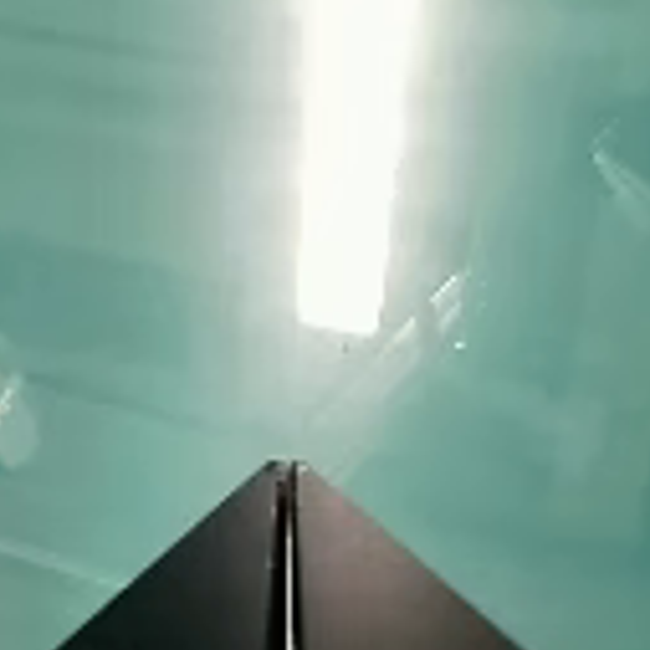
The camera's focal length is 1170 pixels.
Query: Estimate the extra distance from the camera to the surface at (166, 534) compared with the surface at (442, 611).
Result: 22.0 cm
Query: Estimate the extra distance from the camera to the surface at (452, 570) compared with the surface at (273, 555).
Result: 17.6 cm
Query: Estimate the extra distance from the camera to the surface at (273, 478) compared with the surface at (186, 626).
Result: 4.3 cm
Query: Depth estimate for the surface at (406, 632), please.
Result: 11.4 cm
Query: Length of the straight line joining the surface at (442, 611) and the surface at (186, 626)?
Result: 2.5 cm
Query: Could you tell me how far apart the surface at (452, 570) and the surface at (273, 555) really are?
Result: 18.4 cm
